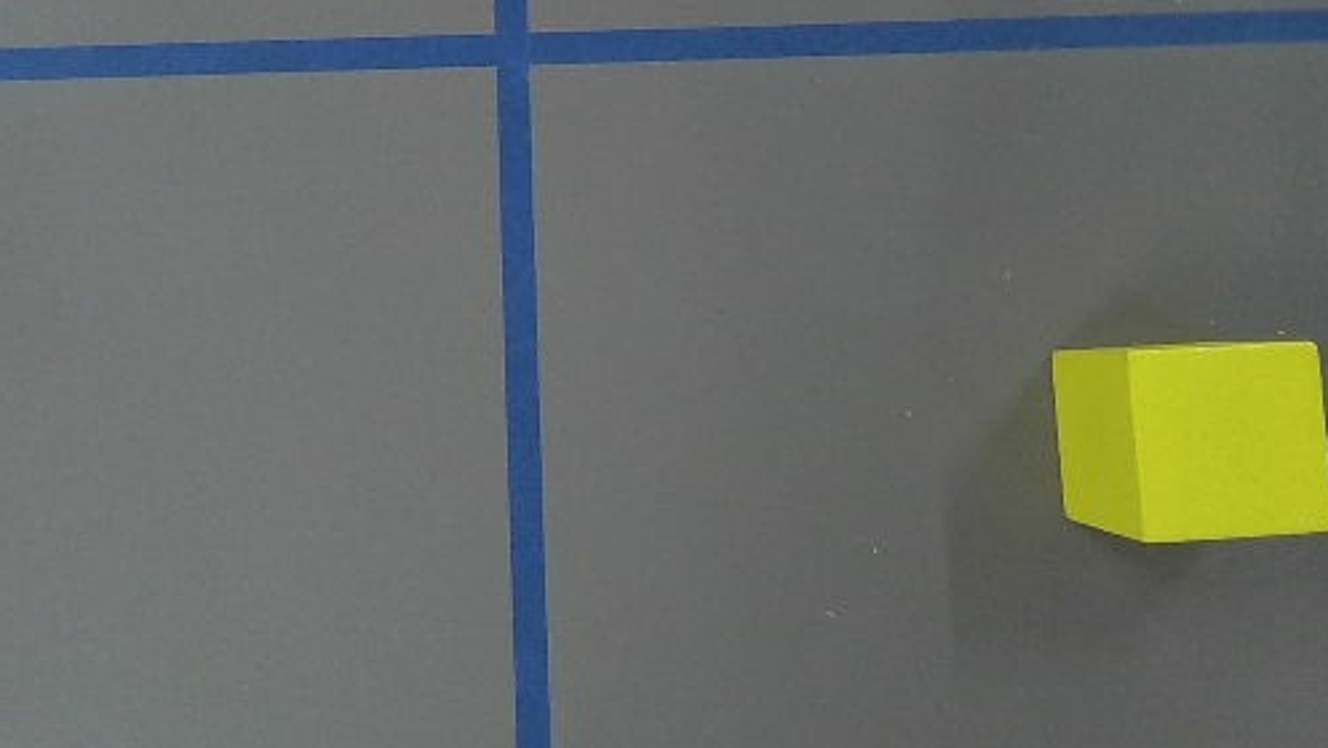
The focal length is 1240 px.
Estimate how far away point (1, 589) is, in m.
0.366
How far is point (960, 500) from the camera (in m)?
0.368
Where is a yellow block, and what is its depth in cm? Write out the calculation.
Position in the image: (1195, 442)
Edges: (1189, 343), (1197, 540)
Apparent size = √((1197 - 1189)² + (540 - 343)²) = 197 px
True size ≈ 5.1 cm
Distance = focal length × true size / apparent size = 1240 × 5.1 / 197 = 32.1 cm
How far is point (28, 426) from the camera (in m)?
0.369
